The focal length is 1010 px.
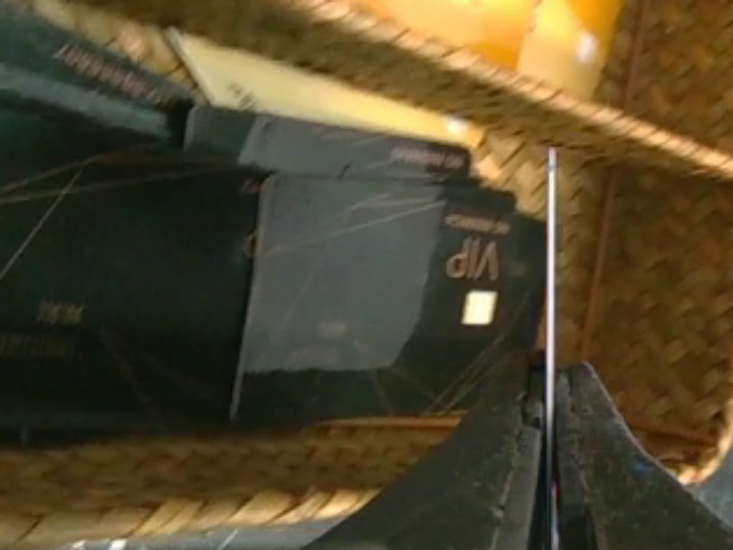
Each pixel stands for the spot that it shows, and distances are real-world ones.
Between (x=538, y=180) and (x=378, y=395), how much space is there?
8.3 cm

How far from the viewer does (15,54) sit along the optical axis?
0.192 m

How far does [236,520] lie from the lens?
16.5 centimetres

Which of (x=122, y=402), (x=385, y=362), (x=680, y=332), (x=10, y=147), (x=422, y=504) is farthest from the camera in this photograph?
(x=680, y=332)

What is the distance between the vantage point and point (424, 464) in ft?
0.331

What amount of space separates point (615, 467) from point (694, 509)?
0.038 feet

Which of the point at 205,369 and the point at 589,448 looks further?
the point at 205,369

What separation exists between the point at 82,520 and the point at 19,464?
0.112ft

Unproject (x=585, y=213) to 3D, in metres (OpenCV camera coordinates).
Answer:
(0.067, -0.019, 0.299)

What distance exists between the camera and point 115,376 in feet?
0.658

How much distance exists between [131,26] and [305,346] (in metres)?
0.075

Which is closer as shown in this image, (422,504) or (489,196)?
(422,504)

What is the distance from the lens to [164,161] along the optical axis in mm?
201

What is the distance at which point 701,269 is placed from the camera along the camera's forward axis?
0.891 feet

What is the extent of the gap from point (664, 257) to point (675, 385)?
3.8 centimetres

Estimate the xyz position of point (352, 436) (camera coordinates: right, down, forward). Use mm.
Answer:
(-2, 37, 234)

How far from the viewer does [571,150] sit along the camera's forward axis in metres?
0.286

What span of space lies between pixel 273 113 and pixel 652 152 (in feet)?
0.294

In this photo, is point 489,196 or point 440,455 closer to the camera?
point 440,455

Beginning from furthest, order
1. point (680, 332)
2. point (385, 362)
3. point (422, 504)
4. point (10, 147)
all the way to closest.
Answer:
point (680, 332)
point (385, 362)
point (10, 147)
point (422, 504)

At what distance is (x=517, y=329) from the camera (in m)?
0.282

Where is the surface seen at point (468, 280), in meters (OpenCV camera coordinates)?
(0.028, 0.002, 0.264)

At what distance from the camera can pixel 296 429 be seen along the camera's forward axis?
0.230 m
